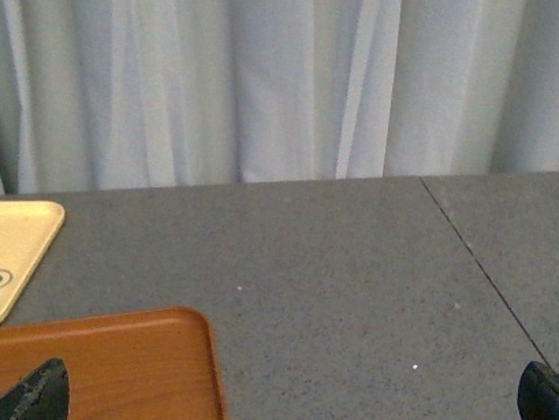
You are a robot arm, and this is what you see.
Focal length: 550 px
**Which one is more distant from the lens: pixel x=308, y=52 or pixel x=295, y=411?**
The more distant is pixel x=308, y=52.

**distance from camera to pixel x=509, y=283?**
Around 529 mm.

**Less than 850 mm from the camera: is that where pixel x=448, y=19 is? True or false?**
true

**distance from camera to pixel x=148, y=93?**
624 mm.

